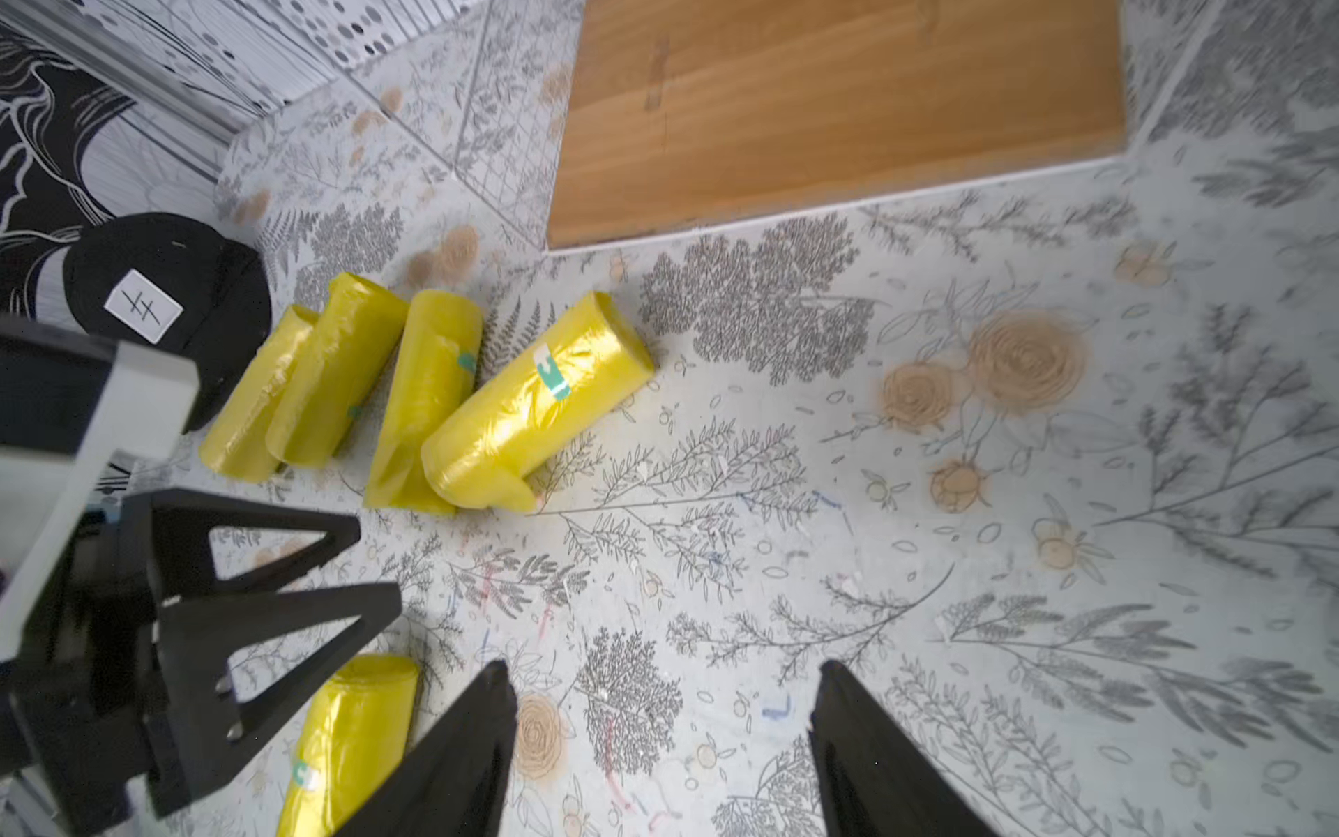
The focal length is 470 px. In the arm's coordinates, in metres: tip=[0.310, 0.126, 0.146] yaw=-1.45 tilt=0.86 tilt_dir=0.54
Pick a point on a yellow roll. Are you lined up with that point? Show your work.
Yellow roll: at (341, 358)
Spot straight below the gripper: (788, 626)
Gap right in the image ≈ -0.300 m
Gap up in the image ≈ 0.157 m
Image right, in the arm's axes = (cos(yaw), sin(yaw)) = (cos(-1.45), sin(-1.45)) = (0.121, -0.993)
Image up, in the arm's axes = (-sin(yaw), cos(yaw)) = (0.993, 0.121)
Move = gap right * image right + gap up * image up = -0.300 * (0.121, -0.993) + 0.157 * (0.993, 0.121) = (0.120, 0.317) m
Target = tip + move = (0.310, 0.126) + (0.120, 0.317) = (0.430, 0.443) m
Distance to move = sqrt(0.120^2 + 0.317^2) = 0.339 m
Lined up (within 0.02 m)? 0.339 >= 0.02, so no
